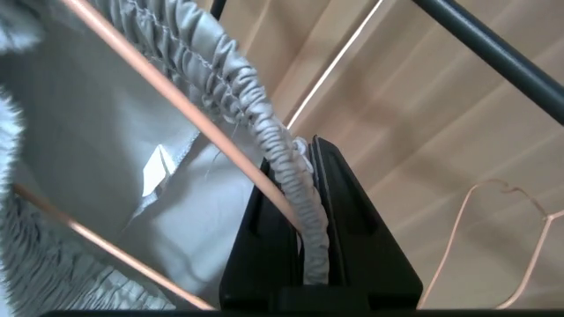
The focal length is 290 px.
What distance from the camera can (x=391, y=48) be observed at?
51.8cm

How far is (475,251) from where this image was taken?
0.593 meters

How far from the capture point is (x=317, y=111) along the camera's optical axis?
662mm

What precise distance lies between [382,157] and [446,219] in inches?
7.20

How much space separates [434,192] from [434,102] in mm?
190

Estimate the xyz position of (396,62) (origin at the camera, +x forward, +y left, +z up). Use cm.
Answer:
(52.7, -21.0, 18.0)

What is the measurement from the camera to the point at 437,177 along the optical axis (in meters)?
0.574

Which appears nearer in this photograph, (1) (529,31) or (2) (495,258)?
(1) (529,31)

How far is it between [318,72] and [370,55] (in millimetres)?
116

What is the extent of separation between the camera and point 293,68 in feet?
2.109

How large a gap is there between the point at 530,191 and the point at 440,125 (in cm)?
18.5

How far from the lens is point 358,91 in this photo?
0.586m

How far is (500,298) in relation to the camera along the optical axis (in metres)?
0.608

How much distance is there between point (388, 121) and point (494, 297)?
0.445 metres

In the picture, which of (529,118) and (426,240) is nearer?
(529,118)

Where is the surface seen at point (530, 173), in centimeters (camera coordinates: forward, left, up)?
(48.3, -41.9, -2.2)

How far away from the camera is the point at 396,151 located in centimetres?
59.8

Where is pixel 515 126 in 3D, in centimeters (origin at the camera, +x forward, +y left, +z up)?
(46.5, -38.1, 5.5)

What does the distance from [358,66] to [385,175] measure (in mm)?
243

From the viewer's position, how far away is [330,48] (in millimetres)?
574
